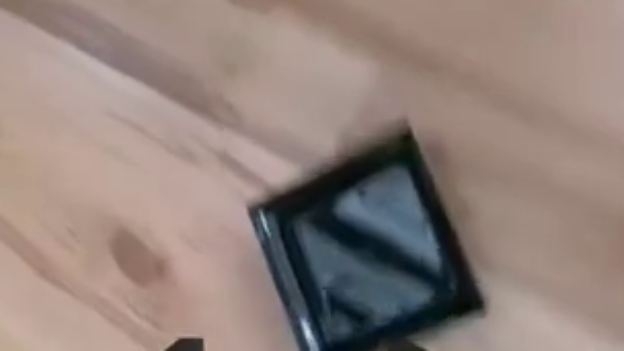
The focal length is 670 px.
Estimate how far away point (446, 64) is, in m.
0.215
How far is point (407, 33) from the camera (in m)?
0.221
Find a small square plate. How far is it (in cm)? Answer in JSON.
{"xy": [368, 269], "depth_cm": 21.8}
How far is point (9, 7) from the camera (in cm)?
31.7
